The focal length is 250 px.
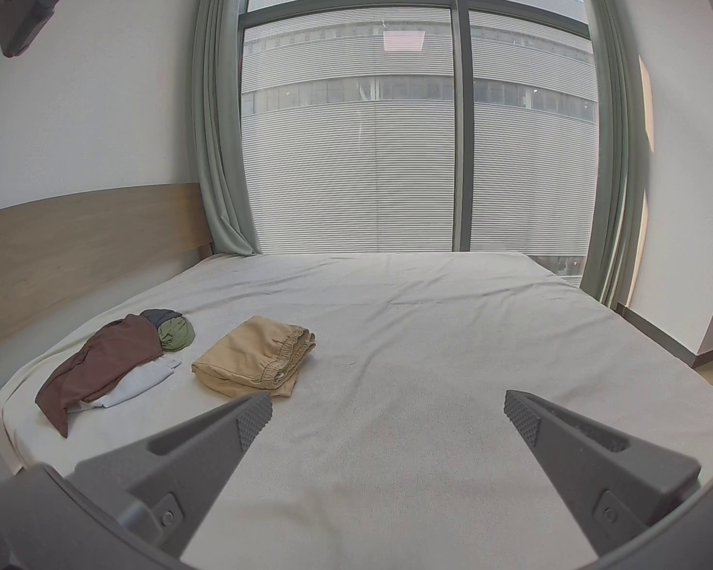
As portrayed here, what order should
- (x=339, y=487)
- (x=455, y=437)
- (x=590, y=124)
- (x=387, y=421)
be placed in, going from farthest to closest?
(x=590, y=124) > (x=387, y=421) > (x=455, y=437) > (x=339, y=487)

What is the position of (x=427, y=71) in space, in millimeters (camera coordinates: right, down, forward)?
(396, -1274, 1160)

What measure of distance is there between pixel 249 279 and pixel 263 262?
278 millimetres

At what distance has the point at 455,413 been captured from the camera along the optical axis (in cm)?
38.5

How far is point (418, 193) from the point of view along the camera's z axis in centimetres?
143.3

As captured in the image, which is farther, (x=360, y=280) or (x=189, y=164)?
(x=189, y=164)

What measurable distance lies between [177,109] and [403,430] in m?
1.89

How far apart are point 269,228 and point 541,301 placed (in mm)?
1538

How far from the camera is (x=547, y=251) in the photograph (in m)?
1.33

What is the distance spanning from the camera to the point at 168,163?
1.18 m

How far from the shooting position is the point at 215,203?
138.5cm

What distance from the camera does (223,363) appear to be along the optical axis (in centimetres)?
50.2

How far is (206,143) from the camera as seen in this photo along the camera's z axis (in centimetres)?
126.0

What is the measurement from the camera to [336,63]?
1.20m

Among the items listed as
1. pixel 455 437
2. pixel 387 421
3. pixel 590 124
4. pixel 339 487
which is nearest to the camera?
pixel 339 487

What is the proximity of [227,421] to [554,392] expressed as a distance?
53.9 centimetres

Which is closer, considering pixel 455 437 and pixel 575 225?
pixel 455 437

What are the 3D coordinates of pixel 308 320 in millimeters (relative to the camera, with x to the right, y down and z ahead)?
(-140, 105, 738)

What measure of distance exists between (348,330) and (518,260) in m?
1.06

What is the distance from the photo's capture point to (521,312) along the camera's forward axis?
68.1 centimetres

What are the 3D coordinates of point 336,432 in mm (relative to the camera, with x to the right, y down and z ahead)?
(-37, 241, 383)

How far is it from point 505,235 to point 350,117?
1.19 meters

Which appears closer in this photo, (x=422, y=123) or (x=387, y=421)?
(x=387, y=421)
